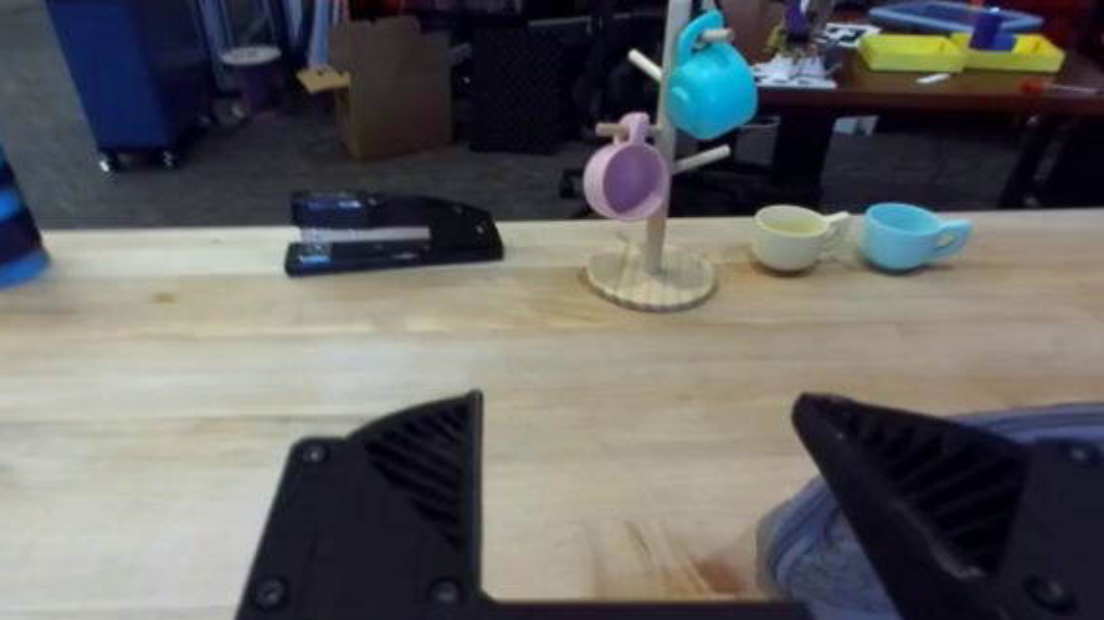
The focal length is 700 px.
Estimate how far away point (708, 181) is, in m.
1.724
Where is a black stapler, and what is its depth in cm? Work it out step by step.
Location: (368, 232)
Edges: (303, 234), (498, 234)
Size in the image = 498 - 303 = 195 px
Physical size ≈ 16.3 cm
Distance from the camera = focal length * physical size / size in the image = 700 * 16.3 / 195 = 58.5 cm
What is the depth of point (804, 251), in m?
0.553
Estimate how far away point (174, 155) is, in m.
3.127
